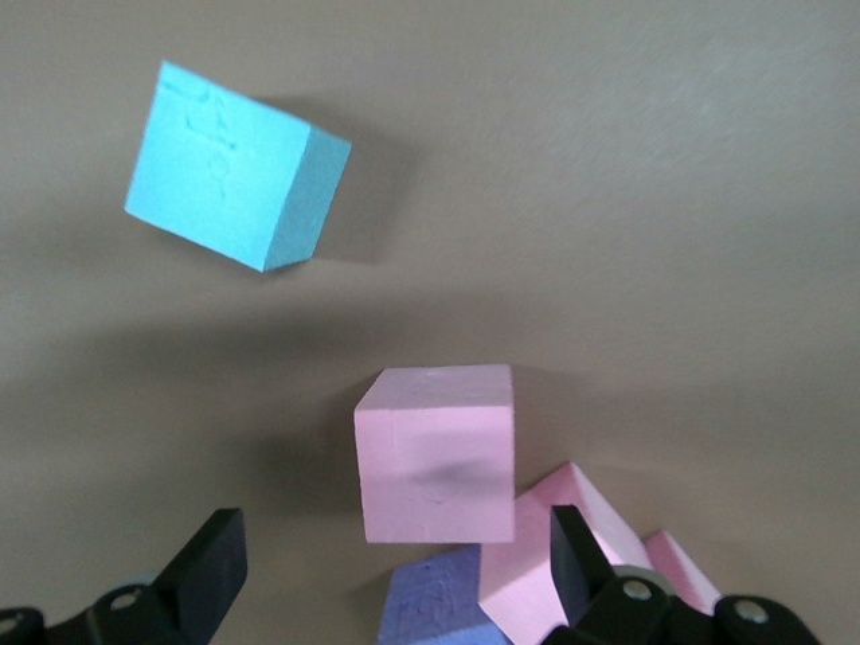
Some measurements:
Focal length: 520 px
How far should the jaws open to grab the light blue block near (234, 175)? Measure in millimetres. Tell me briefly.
Best guess: 77 mm.

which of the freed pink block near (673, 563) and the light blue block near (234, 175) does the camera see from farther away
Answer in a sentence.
I'd go with the freed pink block.

